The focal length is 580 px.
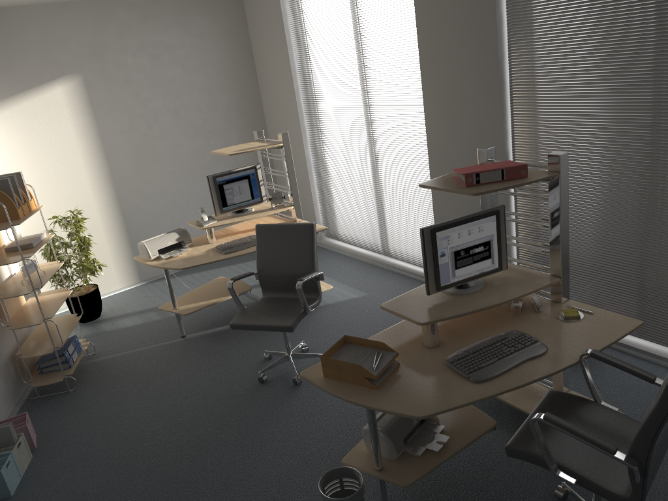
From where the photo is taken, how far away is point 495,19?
3971 millimetres

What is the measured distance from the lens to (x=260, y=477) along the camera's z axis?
3309 millimetres

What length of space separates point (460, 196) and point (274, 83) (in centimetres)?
294

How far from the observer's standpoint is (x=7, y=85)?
5467mm

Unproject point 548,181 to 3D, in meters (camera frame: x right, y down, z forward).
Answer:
(1.12, -0.36, 3.01)

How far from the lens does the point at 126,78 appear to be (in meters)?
6.07

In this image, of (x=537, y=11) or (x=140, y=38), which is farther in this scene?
(x=140, y=38)

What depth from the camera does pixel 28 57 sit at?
5.52 meters

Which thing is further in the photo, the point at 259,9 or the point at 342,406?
the point at 259,9

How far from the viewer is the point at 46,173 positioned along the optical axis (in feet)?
19.1

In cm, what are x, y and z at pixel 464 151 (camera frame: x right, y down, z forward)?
(103, -78, 459)

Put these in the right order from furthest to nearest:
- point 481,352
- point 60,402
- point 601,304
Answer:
point 60,402 > point 601,304 > point 481,352

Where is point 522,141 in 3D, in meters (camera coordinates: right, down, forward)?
(1.36, -0.79, 4.19)

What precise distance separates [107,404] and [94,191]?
8.78 feet

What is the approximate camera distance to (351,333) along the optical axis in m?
4.75

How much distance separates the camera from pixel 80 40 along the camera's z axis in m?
5.75

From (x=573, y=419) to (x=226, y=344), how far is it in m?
3.05

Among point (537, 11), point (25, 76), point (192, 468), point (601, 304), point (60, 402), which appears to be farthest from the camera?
point (25, 76)

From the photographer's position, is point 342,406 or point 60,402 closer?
point 342,406

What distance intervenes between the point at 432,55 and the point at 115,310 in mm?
3977

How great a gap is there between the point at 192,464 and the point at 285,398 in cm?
78

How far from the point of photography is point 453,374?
8.86ft

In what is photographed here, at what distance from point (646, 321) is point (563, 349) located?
1.44 m
